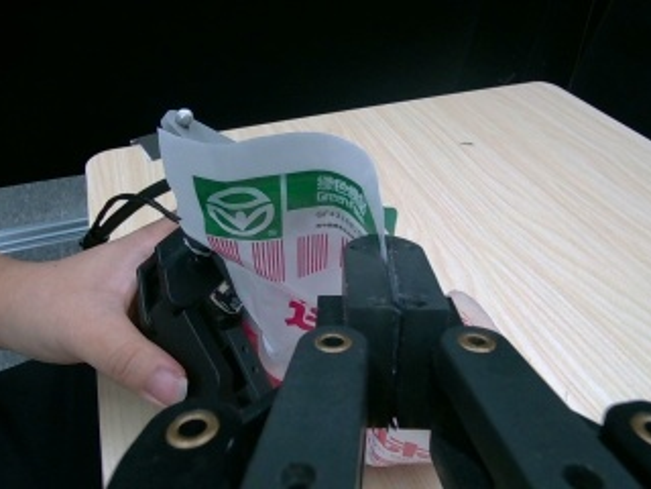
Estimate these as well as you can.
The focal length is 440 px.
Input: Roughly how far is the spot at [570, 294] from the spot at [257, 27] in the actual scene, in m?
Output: 1.079 m
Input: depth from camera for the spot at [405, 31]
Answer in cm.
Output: 131.6 cm
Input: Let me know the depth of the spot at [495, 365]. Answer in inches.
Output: 2.6 in
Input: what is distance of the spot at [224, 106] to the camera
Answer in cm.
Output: 127.1 cm
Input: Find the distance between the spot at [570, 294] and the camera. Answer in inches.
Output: 12.9 in
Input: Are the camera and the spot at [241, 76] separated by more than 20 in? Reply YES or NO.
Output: YES
